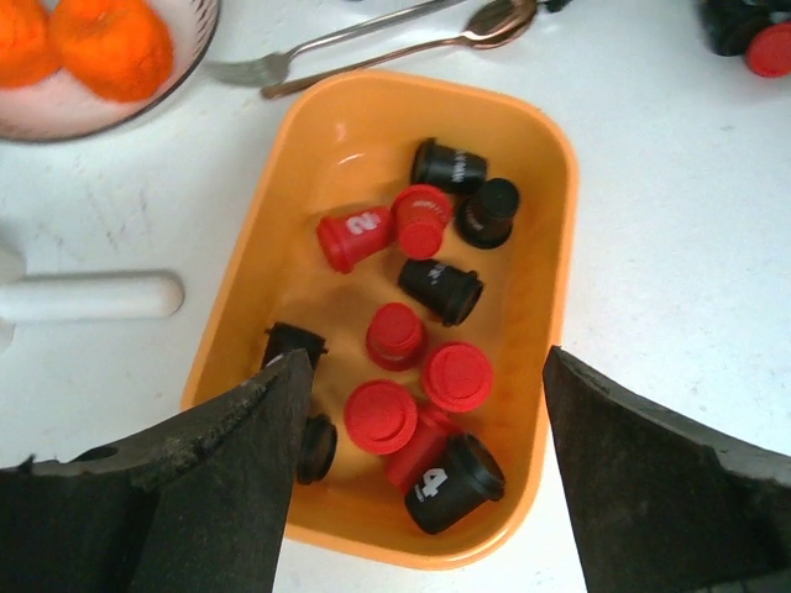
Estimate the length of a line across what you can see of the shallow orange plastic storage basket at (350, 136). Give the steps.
Actual span ~ 24.3 cm
Opposite edges: (336, 549), (443, 83)
Apparent span = sqrt((443 - 336)**2 + (549 - 83)**2) = 478 px
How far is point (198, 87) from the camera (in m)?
0.345
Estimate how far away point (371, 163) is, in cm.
32.3
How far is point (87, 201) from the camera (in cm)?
31.8
